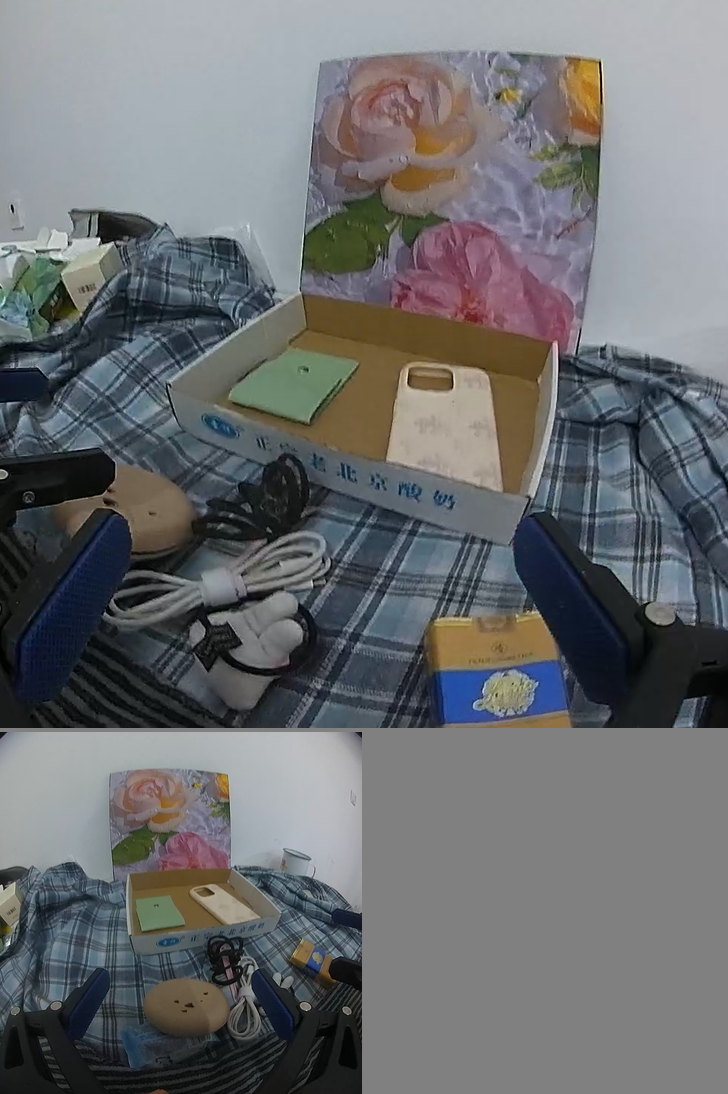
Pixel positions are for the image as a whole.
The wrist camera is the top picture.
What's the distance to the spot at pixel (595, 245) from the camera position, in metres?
about 0.399 metres
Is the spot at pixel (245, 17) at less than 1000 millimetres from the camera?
yes
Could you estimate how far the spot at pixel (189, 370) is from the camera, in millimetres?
about 301 millimetres
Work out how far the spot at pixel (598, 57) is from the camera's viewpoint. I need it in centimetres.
about 32.2 centimetres
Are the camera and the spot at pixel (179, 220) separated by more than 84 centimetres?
no
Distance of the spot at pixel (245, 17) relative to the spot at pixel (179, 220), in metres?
about 0.300 metres
